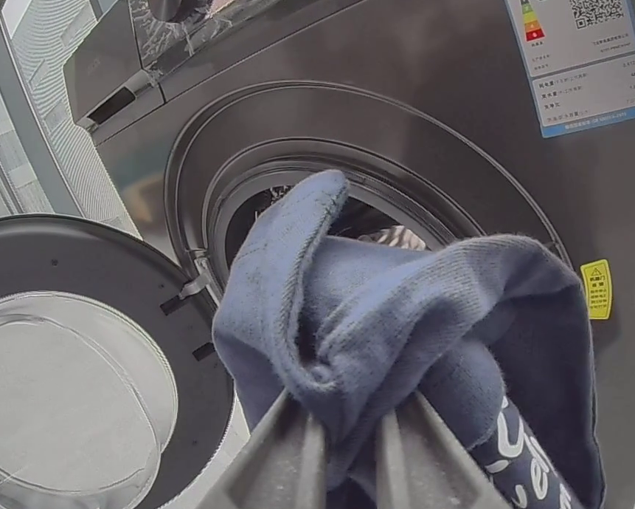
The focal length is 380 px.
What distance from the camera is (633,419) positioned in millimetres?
289

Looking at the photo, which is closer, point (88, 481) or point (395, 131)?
point (395, 131)

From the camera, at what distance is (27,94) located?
2.035 m

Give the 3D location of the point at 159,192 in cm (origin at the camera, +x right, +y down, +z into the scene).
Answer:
(-19.0, -6.9, 44.0)

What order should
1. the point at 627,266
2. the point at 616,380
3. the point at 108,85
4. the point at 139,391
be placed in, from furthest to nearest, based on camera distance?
the point at 139,391
the point at 108,85
the point at 616,380
the point at 627,266

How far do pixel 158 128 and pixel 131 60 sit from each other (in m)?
0.076

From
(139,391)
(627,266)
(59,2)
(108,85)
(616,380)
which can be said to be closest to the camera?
(627,266)

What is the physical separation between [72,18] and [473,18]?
2.044 metres

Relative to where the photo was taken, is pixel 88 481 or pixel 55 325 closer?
pixel 55 325

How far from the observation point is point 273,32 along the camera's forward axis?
9.46 inches

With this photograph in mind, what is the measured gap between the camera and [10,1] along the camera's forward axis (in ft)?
5.518

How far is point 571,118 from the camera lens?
18.1cm

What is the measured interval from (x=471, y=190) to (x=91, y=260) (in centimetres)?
40.5

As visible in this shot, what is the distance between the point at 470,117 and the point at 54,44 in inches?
90.98

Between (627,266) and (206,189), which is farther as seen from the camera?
(206,189)

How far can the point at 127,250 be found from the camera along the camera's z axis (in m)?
0.434

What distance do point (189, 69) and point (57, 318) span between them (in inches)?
12.65

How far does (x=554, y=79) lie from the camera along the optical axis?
174 millimetres

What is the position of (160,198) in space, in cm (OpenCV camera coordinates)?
(-19.1, -6.2, 44.6)

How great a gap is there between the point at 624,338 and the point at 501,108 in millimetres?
207

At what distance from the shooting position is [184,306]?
0.475m

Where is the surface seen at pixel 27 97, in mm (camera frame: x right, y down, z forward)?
(-1933, -919, 2031)

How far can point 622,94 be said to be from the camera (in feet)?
0.521
